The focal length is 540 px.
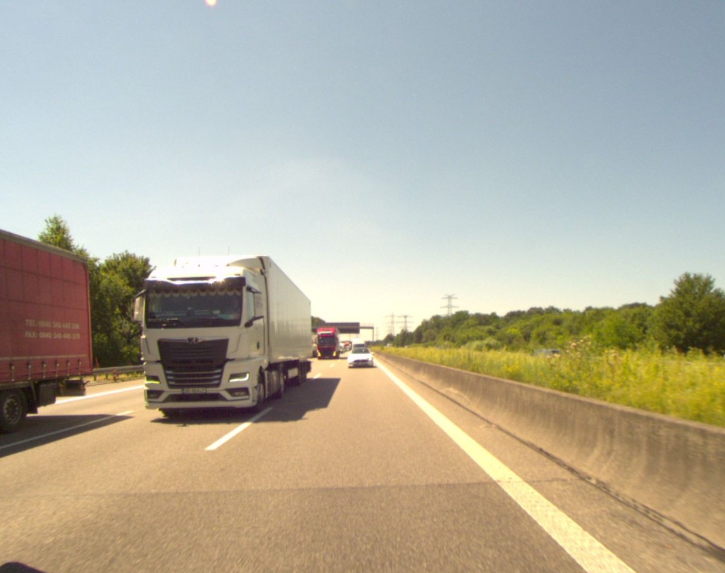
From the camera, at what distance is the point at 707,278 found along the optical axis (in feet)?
224

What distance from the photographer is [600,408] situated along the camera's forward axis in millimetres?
6714

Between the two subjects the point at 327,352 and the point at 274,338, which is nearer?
the point at 274,338

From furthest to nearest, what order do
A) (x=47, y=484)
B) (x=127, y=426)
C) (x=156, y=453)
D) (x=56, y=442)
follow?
1. (x=127, y=426)
2. (x=56, y=442)
3. (x=156, y=453)
4. (x=47, y=484)

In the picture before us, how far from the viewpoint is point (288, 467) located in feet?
24.2

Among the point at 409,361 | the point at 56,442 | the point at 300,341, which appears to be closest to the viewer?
the point at 56,442

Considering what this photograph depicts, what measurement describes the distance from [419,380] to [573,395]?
15.0 m

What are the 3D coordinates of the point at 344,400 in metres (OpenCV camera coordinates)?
(-0.55, 3.42, 15.84)

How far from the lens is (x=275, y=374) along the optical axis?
1573 centimetres

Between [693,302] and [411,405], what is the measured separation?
66496 mm

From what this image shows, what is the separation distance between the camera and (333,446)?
344 inches

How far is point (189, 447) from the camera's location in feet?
29.8

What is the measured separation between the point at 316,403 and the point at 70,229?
3162 centimetres

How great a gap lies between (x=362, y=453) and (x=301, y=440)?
1699mm

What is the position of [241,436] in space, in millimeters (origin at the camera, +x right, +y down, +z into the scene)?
(-2328, 2878, 10145)

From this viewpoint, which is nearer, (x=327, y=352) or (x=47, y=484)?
(x=47, y=484)

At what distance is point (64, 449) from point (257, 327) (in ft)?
16.6

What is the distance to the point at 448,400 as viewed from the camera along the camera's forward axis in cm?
1454

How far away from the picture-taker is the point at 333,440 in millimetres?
9424

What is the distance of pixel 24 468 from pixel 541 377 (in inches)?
354

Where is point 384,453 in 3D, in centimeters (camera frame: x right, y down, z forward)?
(34, 251, 794)

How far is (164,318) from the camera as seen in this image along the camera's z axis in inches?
506

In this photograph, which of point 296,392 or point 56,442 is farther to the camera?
point 296,392
